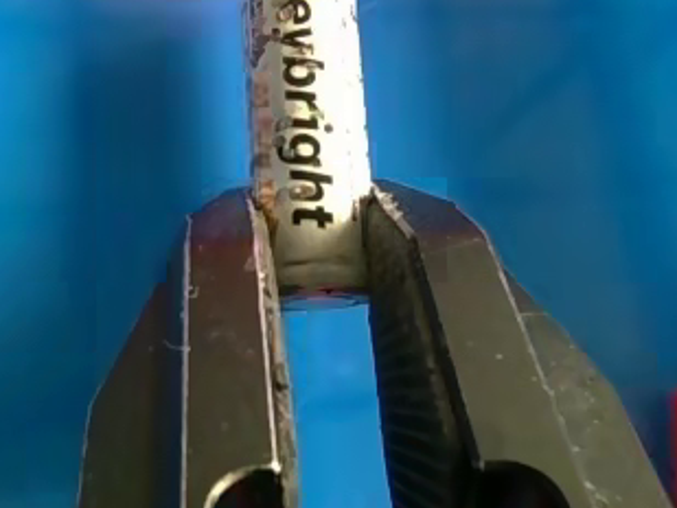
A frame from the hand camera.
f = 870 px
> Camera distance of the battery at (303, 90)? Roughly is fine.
9cm
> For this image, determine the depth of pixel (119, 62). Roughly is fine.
11cm
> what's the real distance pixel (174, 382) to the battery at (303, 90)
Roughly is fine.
4cm
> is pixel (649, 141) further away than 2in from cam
yes
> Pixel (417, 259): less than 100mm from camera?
yes
